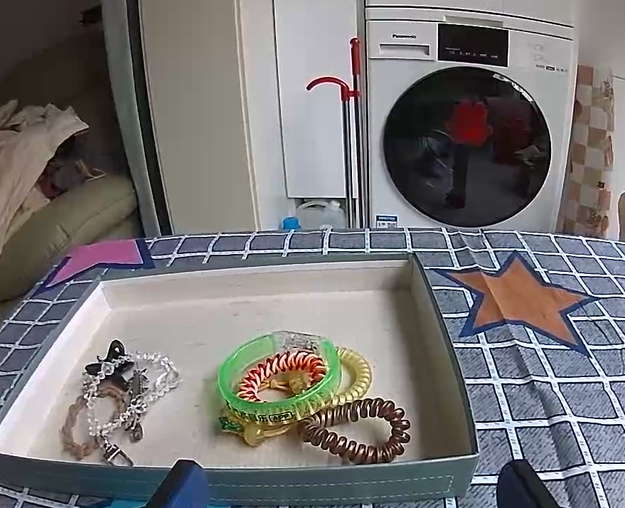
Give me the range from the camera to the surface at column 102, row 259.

Approximately 0.502 m.

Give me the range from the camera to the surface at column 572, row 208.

Approximately 1.240 m.

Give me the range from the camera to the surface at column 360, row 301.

Approximately 0.360 m.

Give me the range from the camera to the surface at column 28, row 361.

Approximately 0.331 m.

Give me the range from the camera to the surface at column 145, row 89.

Approximately 1.035 m.

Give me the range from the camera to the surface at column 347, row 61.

Approximately 1.199 m.

